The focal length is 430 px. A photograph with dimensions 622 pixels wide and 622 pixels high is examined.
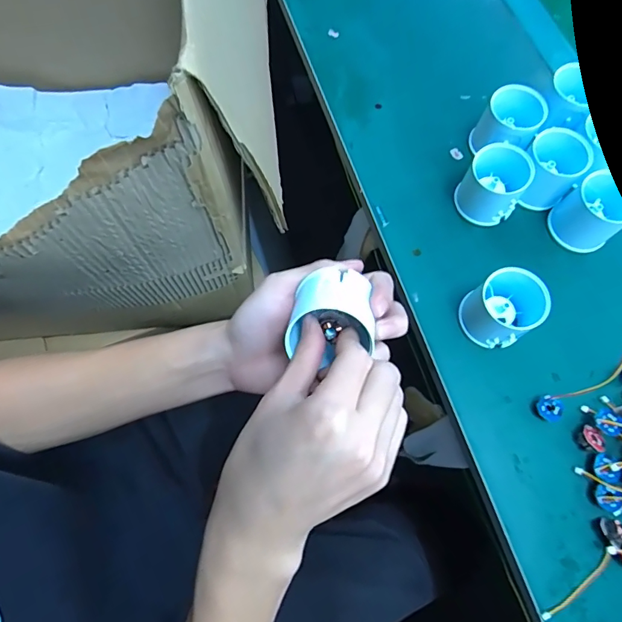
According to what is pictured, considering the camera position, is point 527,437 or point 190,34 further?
point 527,437

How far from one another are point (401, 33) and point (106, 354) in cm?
45.6

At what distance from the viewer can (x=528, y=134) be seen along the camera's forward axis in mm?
391

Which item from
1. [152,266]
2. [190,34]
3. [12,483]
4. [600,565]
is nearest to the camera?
[190,34]

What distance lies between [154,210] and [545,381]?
357mm

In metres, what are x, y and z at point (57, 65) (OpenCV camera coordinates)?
(-0.426, -0.413, 0.725)

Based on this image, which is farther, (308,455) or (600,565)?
(600,565)

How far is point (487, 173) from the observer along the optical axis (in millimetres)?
397

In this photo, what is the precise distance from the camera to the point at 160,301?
1.678ft

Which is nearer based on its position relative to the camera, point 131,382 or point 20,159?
point 131,382

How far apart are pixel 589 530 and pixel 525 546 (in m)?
0.053

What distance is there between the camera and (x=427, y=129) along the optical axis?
450mm

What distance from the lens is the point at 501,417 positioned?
0.357 m

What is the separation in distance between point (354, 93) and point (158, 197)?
24.7cm

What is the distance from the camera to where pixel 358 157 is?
1.434 ft

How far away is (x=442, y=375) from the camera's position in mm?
370

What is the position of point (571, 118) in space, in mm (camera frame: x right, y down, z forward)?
(246, -182, 407)

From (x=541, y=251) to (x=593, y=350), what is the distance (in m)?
0.099

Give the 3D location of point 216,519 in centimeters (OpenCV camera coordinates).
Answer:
(-5.0, 11.1, 23.0)

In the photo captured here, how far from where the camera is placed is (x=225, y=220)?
394mm

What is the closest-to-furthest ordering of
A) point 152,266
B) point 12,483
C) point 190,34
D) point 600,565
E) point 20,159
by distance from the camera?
1. point 190,34
2. point 12,483
3. point 600,565
4. point 152,266
5. point 20,159

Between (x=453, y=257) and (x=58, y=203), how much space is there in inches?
13.03

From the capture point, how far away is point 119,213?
1.132ft
